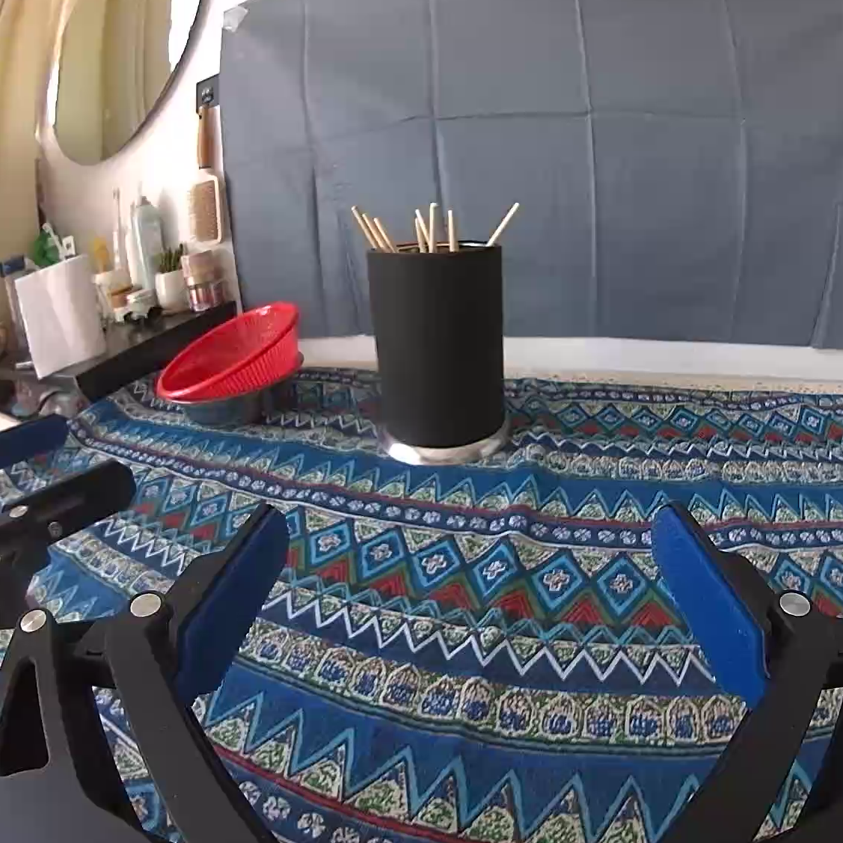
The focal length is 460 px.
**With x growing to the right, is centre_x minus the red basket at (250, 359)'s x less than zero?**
no

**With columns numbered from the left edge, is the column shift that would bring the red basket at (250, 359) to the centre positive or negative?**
positive

